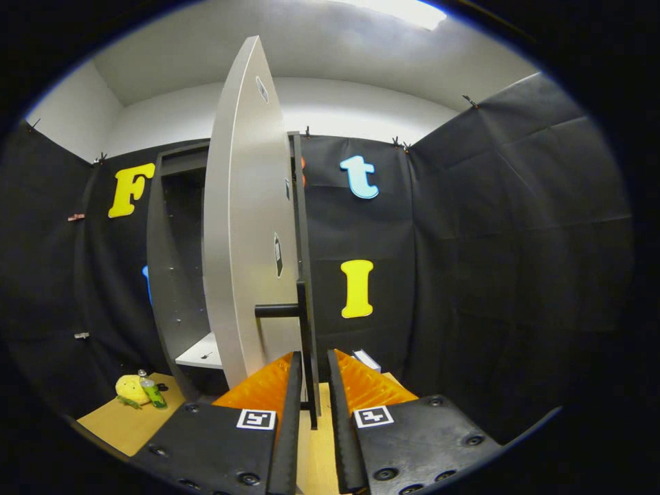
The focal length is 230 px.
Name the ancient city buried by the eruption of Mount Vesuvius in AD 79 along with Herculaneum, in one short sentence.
The city was Pompeii.
What's the depth of the spot near [200, 352] in this frame? No need to be exact. Write numbers in words.
Forty-seven centimetres.
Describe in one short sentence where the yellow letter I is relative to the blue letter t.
The yellow letter I is below the blue letter t on the black backdrop.
what's the real distance the spot near [178, 275] to the spot near [200, 352]
No need to be exact. Write numbers in words.
Twenty-five centimetres.
What distance separates the point at [445, 239] from the camera? No need to be exact. Write numbers in words.
Ninety-five centimetres.
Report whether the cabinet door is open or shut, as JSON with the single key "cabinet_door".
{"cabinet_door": "open"}
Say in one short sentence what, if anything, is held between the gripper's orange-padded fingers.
The gripper doesn't appear to be holding anything.
